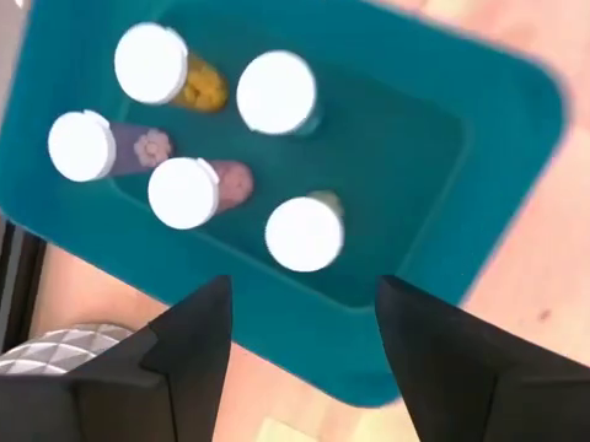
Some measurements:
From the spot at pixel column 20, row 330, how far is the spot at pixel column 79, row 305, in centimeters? 4.2 cm
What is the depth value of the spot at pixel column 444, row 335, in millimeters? 74 mm
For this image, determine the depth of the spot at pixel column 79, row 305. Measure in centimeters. 23.4 cm
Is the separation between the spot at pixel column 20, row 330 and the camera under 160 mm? No
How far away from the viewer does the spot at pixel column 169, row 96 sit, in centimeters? 14.0 cm
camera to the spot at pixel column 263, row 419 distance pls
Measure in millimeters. 221 mm
